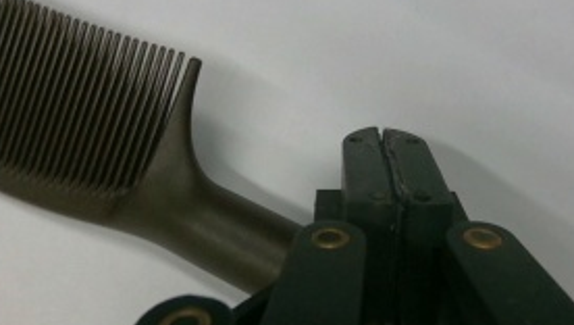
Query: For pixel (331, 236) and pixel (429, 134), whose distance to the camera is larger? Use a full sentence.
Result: Given pixel (331, 236) and pixel (429, 134), the farther one from the lens is pixel (429, 134).
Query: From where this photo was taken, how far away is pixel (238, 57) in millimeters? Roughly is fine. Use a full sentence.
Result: Looking through the camera, pixel (238, 57) is about 129 millimetres away.
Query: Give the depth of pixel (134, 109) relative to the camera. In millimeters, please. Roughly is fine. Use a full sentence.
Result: Pixel (134, 109) is at a depth of 110 millimetres.
